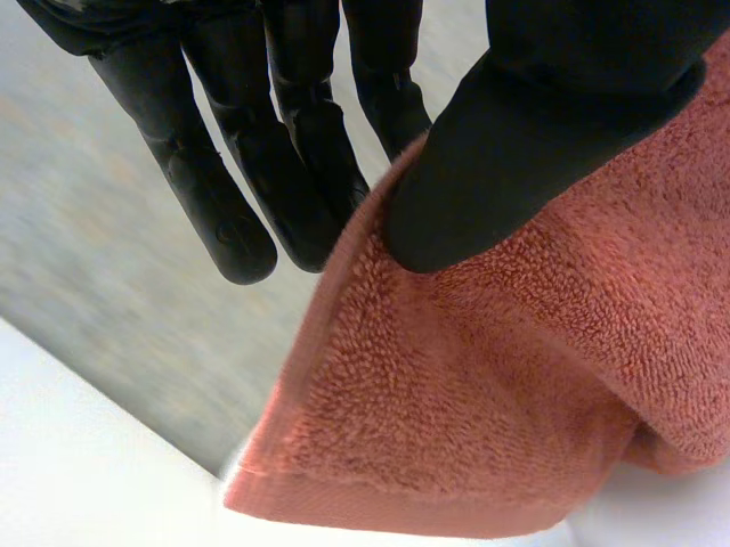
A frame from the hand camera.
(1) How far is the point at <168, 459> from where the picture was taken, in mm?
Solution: About 676 millimeters.
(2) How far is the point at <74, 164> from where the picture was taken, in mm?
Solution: About 630 millimeters.
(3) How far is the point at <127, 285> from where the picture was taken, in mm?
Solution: About 673 millimeters.
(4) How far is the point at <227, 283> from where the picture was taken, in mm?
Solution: About 717 millimeters.
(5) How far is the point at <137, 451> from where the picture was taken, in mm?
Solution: About 637 millimeters.
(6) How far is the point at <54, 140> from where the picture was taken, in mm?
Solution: About 619 millimeters.
